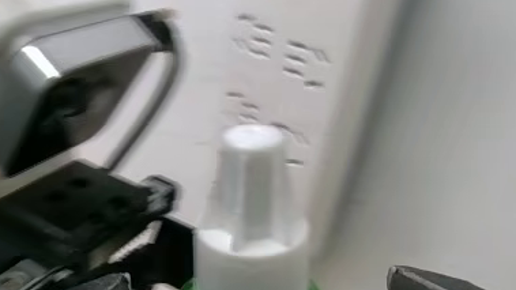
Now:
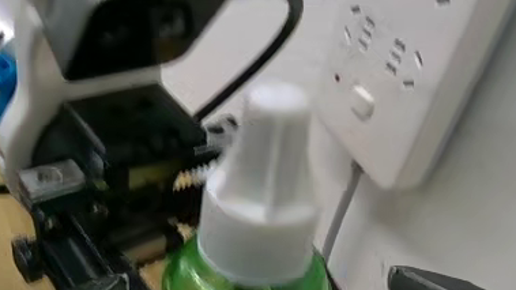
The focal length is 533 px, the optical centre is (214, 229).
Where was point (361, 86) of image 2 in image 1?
hidden
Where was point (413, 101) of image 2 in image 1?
[302, 177]
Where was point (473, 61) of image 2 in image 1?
[351, 136]
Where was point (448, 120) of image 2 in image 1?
[338, 191]
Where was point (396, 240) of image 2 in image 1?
out of view
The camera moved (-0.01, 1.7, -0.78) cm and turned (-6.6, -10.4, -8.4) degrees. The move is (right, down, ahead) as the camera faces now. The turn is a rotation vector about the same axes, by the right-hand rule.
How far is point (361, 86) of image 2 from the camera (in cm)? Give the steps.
Same point in image 1: hidden, so can't triangulate
Depth by eye ≈ 28.7 cm
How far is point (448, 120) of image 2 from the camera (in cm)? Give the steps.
Same point in image 1: (338, 191)
Lens distortion: small
Without the rotation = (338, 191) rotated by (6.6, 10.4, 8.4) degrees = (457, 152)
Parallax in y = 152 - 120 = 32 px
Pixels from centre = 152 - 229 = -77 px
Depth = (focal length × move down - pixels from centre × move ahead) / parallax = (533 × 1.7 - (-77) × (-0.78)) / 32 = (906.1 - 60.06) / 32 = 846.04 / 32 = 26.4 cm
